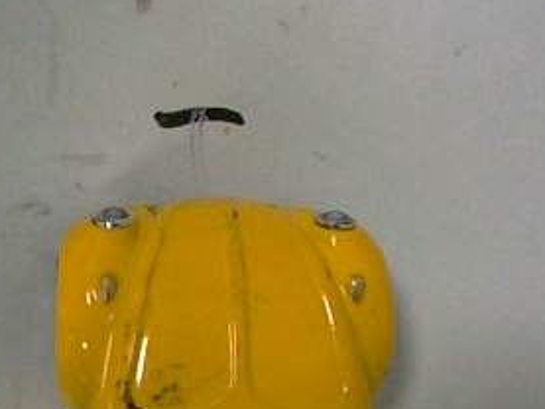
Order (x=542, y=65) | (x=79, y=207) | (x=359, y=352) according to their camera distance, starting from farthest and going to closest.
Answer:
(x=542, y=65)
(x=79, y=207)
(x=359, y=352)

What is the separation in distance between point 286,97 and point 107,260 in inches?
2.15

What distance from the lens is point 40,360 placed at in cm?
11.2

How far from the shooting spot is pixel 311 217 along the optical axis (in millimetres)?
108

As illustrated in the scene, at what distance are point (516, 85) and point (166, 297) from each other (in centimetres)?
8.7

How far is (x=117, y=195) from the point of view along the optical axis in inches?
4.90

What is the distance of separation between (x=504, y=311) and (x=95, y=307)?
0.079 meters

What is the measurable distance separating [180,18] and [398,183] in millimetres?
47

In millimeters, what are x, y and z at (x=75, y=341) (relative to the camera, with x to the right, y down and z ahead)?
(-24, 17, 92)

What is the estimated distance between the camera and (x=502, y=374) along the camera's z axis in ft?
0.463

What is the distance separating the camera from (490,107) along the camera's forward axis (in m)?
0.150

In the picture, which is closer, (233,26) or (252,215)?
(252,215)

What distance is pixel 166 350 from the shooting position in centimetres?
9.0

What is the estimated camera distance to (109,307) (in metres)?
0.093

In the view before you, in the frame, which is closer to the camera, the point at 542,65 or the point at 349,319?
the point at 349,319

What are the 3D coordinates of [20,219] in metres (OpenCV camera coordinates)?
(-0.039, 0.002, 0.118)

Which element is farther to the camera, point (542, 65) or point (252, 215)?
point (542, 65)

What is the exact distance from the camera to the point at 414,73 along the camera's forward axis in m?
0.147

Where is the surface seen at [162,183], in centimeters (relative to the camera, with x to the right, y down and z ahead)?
(-1.8, -0.3, 12.8)

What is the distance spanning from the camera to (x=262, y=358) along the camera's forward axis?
0.303 feet

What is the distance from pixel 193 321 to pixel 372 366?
2.5cm

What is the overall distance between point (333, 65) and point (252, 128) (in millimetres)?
19

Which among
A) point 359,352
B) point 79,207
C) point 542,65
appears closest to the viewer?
point 359,352
